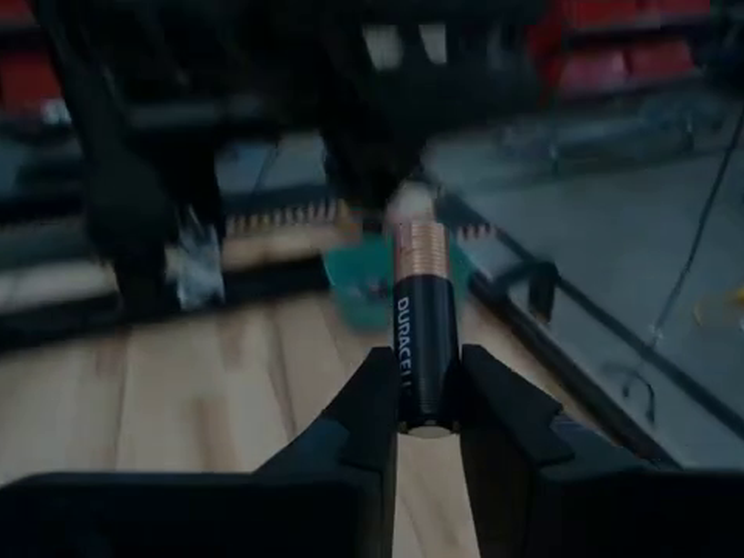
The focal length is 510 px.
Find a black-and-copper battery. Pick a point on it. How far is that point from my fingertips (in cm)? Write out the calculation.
Where the fingertips would meet: at (416, 368), depth ≈ 10.9 cm
Black-and-copper battery: at (427, 324), depth ≈ 10.3 cm
Forward = object depth − fingertip depth = 10.3 − 10.9 = -0.6 cm
Right of the fingertips ≈ 0.2 cm
Down from the fingertips ≈ -1.0 cm
Distance = √(forward² + right² + down²) = √((-0.6)² + 0.2² + (-1.0)²) = 1.2 cm
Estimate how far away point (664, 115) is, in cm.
347.2
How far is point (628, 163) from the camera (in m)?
3.331
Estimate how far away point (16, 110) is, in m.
2.098
